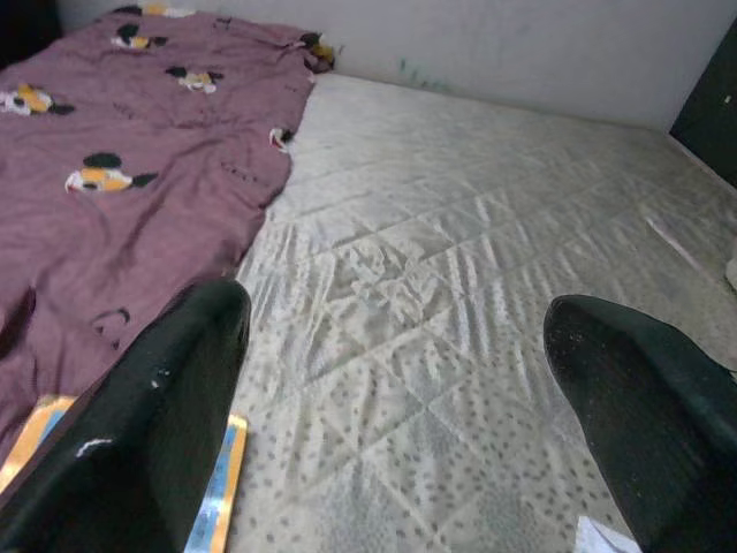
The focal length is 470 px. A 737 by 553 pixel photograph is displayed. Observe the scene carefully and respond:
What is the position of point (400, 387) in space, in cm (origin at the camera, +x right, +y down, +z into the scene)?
(3.5, 12.7, 54.2)

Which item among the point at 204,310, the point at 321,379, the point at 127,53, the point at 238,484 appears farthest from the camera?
the point at 127,53

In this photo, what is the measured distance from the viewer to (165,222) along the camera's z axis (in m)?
0.67

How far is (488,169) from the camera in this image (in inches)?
40.95

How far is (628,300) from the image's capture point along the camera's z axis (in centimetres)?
75.2

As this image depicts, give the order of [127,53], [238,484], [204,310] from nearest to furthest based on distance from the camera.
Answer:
[204,310] < [238,484] < [127,53]

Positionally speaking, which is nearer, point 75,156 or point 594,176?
point 75,156

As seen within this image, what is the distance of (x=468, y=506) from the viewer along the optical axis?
0.45 metres

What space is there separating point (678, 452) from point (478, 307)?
0.62 metres

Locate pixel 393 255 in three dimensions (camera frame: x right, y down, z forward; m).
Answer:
(0.037, -0.035, 0.736)

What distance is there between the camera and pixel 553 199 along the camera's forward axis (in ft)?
3.21

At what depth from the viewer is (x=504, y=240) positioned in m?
0.83

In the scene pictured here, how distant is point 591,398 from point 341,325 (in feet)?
1.73

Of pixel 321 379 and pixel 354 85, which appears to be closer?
pixel 321 379

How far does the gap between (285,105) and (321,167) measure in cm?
26.1

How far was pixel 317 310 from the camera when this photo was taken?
61.8 centimetres

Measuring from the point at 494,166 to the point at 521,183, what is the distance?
0.08 metres

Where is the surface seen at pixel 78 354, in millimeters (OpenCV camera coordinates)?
(-283, 74, 454)

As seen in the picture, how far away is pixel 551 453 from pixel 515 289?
276mm

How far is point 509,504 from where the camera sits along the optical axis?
17.89 inches

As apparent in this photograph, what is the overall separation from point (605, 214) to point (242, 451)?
0.86 meters

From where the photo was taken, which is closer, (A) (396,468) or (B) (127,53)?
(A) (396,468)

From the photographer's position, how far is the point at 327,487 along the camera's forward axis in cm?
44.0
